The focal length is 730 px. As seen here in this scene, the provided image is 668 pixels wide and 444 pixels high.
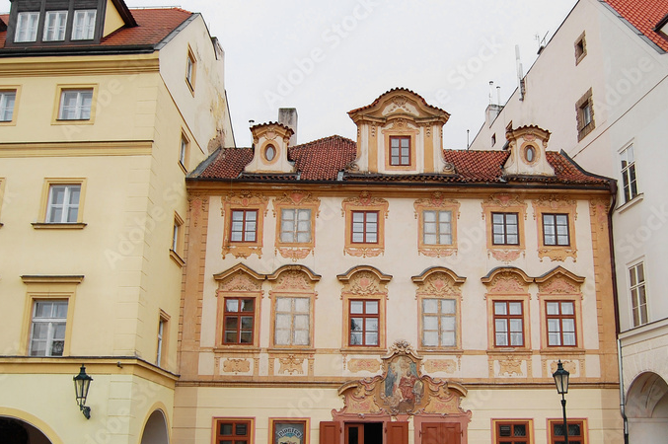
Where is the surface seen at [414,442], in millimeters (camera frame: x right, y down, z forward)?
(2443, 6664, 21610)

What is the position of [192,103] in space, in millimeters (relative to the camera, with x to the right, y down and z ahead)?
(-4825, -4071, 25480)

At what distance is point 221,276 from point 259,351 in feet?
8.79

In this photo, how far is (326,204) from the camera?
78.4 ft

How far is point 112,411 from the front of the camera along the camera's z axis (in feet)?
60.8

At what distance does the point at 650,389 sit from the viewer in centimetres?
2189

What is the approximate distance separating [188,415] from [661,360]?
14.0 meters

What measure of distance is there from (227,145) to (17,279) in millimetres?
13961

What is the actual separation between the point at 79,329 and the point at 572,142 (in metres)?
18.6

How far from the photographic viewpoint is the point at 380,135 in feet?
80.7

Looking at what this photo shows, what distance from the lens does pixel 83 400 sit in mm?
18447

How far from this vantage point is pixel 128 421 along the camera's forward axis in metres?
18.5

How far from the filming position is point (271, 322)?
22.9 metres

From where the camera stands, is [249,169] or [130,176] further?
[249,169]

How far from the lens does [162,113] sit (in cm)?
2171

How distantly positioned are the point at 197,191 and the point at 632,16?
16.1m

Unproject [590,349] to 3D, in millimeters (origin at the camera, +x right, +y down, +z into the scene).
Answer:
(8130, 4049, 22458)

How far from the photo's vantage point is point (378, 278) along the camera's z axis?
23.0 meters

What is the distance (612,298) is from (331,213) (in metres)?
9.52
